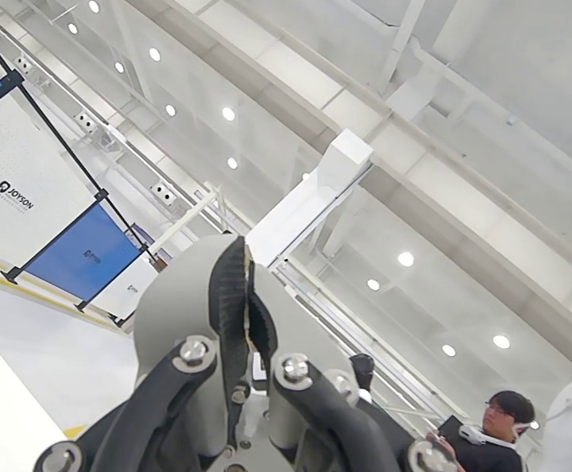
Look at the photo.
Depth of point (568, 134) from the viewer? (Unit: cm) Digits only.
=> 459
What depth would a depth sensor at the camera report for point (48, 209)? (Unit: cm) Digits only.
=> 293
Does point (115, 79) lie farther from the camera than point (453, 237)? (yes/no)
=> yes
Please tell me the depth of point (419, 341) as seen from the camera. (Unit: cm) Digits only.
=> 690
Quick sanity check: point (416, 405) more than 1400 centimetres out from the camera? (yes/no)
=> no
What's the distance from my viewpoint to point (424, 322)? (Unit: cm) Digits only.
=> 667
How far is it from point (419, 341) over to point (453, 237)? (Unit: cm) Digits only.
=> 240
